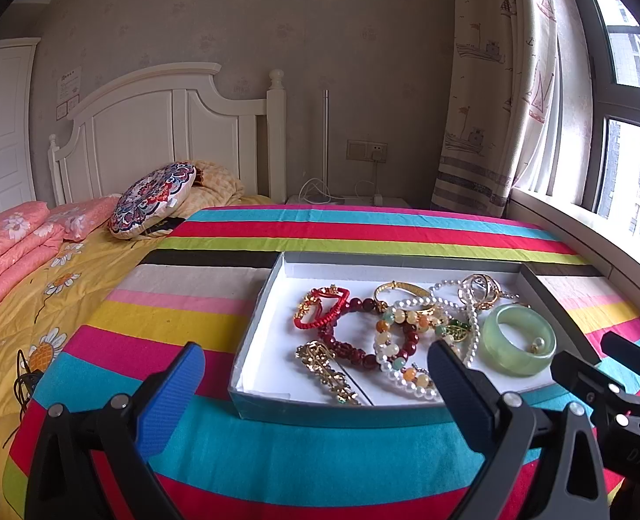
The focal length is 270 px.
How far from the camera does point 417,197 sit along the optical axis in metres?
1.176

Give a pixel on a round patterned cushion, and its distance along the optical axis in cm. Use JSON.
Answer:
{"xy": [153, 204], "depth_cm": 70.6}

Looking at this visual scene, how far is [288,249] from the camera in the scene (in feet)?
1.174

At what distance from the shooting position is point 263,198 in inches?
42.38

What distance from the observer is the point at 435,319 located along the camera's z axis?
20.4 cm

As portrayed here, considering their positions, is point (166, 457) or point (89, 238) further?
point (89, 238)

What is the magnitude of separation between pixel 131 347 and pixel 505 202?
904 millimetres

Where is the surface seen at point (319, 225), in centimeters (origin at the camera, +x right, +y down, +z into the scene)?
(-0.1, -5.6, 43.2)

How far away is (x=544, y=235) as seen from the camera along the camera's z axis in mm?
465

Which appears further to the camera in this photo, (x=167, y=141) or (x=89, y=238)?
(x=167, y=141)

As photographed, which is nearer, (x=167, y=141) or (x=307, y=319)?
(x=307, y=319)

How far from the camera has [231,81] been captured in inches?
36.97

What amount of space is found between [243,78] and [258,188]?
1.676 feet

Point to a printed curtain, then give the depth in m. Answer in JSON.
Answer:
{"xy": [492, 112], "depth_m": 0.661}

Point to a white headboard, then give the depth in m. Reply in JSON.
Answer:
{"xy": [160, 125], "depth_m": 0.976}

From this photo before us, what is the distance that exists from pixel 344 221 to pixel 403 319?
10.82 inches

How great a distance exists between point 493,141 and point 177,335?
974mm

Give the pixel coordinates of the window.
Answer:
[632,147]

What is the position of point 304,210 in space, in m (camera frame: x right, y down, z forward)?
(-0.029, -0.093, 0.500)

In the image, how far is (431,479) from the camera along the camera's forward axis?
4.08 inches

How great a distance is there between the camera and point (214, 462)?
113 mm
